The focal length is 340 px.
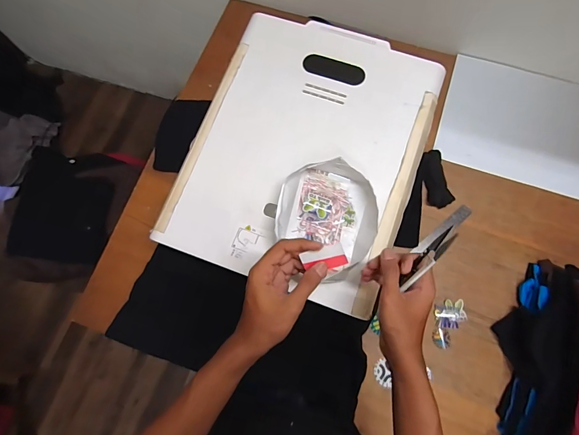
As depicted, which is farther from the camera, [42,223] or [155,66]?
[155,66]

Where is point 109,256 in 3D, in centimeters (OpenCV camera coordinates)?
(-39.5, 8.6, 74.7)

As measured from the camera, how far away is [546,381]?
1.936 feet

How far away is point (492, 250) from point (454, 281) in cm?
10.4

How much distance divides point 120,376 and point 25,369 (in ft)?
2.131

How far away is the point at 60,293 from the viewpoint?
1530mm

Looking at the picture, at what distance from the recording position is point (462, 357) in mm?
680

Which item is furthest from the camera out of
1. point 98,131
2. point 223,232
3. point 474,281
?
point 98,131

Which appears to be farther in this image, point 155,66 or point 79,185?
point 155,66

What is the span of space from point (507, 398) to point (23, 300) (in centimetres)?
181.9

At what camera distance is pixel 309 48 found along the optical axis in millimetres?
669

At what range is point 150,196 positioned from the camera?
785 mm

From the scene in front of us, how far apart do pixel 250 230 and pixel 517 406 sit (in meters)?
0.591

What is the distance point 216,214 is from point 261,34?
1.233ft

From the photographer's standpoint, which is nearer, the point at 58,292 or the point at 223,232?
the point at 223,232

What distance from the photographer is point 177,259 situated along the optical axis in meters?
0.690

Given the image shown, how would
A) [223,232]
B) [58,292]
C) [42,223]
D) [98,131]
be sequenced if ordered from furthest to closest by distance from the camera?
1. [98,131]
2. [58,292]
3. [42,223]
4. [223,232]

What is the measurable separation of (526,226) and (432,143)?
0.268m

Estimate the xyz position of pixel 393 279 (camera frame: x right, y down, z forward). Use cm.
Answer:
(12.9, 7.7, 42.3)

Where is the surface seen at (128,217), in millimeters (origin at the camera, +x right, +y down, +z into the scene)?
(-363, -1, 768)

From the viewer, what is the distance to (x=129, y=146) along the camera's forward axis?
179.5 centimetres

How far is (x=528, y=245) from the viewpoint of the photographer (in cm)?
71.9

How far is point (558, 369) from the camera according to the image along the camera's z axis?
1.889 feet
